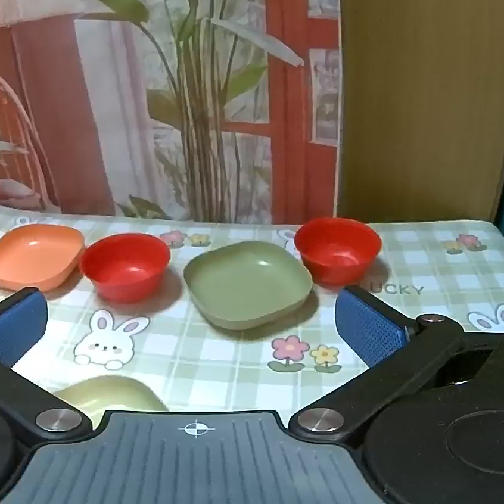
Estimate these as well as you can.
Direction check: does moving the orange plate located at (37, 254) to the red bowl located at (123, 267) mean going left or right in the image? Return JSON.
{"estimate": "right"}
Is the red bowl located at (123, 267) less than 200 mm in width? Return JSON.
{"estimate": true}
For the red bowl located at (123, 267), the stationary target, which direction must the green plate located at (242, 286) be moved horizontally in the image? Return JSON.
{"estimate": "left"}
